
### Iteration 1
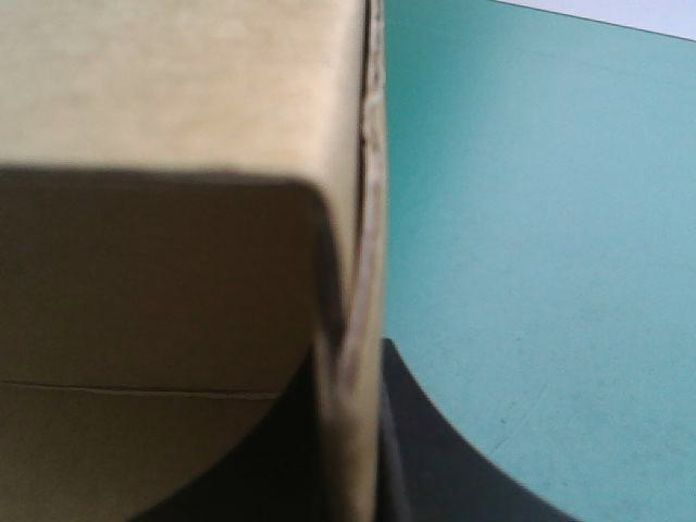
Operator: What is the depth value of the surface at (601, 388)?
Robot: That's 23.5cm.
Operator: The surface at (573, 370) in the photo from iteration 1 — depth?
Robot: Maybe 24.1cm.
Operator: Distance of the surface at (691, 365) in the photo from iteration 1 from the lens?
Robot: Looks like 23.9cm.

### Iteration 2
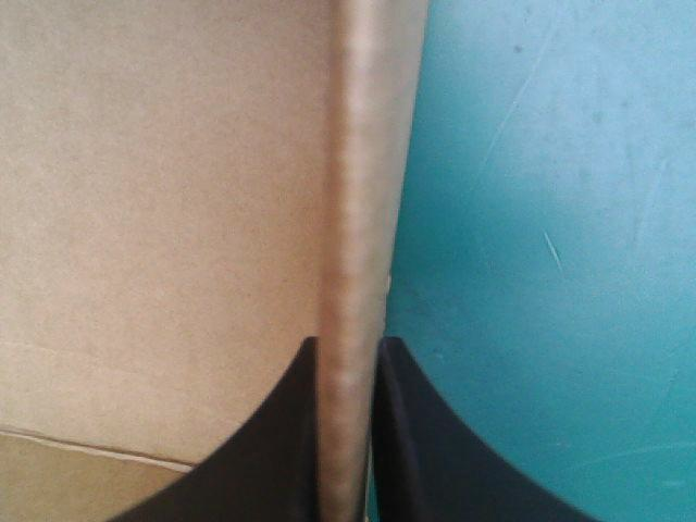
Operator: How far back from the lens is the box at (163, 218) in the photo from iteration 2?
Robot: Its depth is about 17.0cm.
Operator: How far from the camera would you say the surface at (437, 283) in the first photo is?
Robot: Close to 27.0cm.
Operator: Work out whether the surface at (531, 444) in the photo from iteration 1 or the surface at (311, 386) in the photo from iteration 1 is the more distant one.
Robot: the surface at (531, 444) in the photo from iteration 1
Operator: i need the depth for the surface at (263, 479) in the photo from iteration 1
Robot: I'd say 6.8cm.
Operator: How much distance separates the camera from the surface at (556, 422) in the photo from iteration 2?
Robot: 16.7cm or so.
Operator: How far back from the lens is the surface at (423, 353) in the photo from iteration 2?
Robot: That's 16.8cm.
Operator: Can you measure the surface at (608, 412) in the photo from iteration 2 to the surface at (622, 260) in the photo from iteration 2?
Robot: Straight line: 4.8cm.
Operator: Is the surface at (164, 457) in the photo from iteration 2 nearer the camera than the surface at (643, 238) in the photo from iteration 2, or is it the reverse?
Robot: The surface at (643, 238) in the photo from iteration 2 sits closer.
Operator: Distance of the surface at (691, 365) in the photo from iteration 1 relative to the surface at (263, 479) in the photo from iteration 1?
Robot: Somewhere around 23.8cm.
